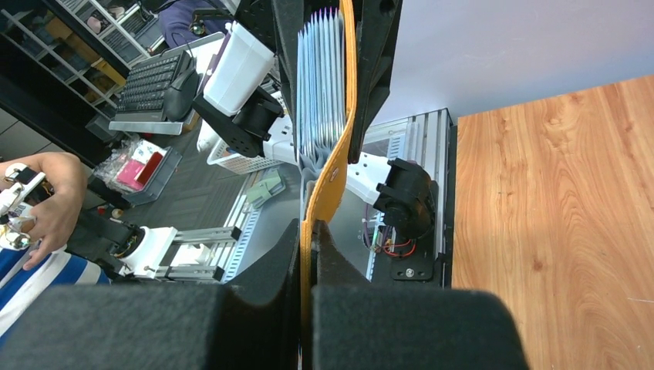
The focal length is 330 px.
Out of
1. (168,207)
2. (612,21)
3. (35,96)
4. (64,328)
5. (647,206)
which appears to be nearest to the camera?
(64,328)

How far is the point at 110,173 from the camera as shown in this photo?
332.0cm

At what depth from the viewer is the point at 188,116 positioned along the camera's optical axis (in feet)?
1.831

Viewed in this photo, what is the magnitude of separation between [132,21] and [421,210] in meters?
4.307

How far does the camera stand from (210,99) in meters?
0.463

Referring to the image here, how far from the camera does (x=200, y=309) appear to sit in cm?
3.2

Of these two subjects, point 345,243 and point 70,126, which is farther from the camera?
point 70,126

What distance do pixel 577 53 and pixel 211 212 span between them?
2447mm

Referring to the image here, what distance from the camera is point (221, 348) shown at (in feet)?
0.116

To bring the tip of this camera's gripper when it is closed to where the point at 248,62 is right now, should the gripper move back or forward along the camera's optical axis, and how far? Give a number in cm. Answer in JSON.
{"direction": "forward", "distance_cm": 22.8}

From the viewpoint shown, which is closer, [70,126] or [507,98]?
[507,98]

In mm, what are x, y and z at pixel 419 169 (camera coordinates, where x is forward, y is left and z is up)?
(500, -143, 21)

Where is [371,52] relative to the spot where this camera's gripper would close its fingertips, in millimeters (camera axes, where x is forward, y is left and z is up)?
(23, -31, 87)

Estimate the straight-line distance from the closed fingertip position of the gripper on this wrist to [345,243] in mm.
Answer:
516

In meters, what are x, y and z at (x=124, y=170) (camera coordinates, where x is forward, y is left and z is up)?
(3.258, 1.971, 0.122)

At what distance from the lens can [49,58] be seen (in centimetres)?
360.9

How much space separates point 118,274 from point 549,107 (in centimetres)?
115.3

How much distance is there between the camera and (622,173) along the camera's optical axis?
474mm

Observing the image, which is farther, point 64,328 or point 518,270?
point 518,270

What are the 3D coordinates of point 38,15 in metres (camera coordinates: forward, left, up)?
(3.406, 2.947, 1.738)

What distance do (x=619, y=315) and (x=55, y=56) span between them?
4.858 meters

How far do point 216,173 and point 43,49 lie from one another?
100.20 inches

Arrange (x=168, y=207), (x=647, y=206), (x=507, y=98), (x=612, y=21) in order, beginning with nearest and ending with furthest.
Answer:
(x=647, y=206), (x=612, y=21), (x=507, y=98), (x=168, y=207)

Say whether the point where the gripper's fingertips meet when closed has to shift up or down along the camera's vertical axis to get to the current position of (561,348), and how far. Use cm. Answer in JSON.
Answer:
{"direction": "down", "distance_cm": 17.7}

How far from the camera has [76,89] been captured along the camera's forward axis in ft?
12.540

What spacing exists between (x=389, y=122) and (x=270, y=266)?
30.35 inches

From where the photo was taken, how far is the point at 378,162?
1.649 feet
